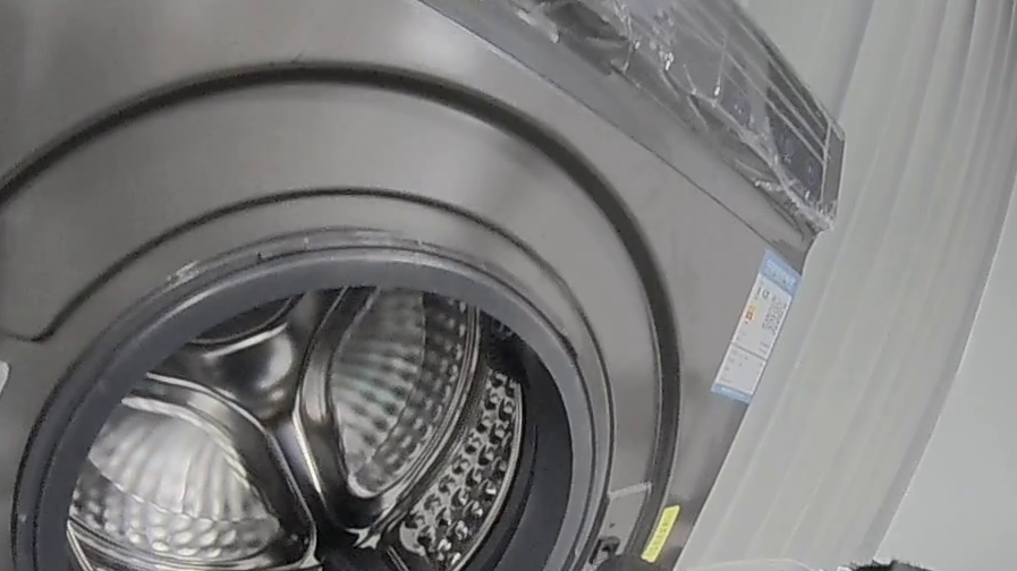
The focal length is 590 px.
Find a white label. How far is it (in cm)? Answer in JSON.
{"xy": [773, 290], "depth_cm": 44.0}
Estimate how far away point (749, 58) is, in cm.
34.6
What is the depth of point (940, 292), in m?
1.717
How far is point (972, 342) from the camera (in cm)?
202.5
